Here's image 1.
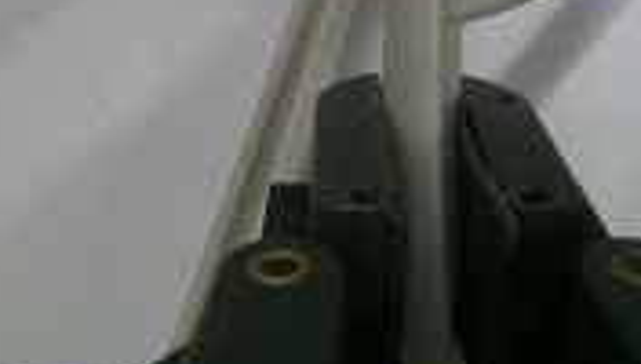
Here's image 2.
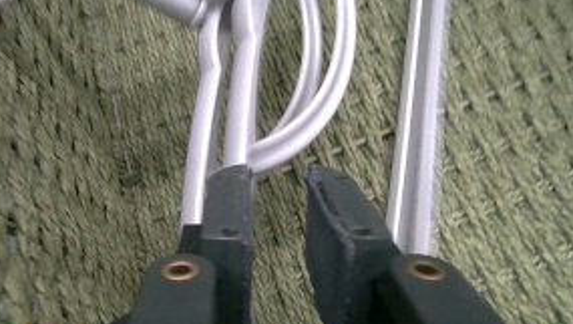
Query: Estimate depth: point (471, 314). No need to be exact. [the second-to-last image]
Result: ~9 cm.
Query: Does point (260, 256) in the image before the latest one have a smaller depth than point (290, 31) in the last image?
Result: Yes.
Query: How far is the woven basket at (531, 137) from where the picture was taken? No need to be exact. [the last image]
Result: ~20 cm.
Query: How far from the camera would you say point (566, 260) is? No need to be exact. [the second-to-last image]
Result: ~8 cm.
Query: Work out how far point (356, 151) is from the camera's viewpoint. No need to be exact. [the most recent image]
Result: ~21 cm.
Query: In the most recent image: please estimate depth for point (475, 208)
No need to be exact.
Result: ~19 cm.
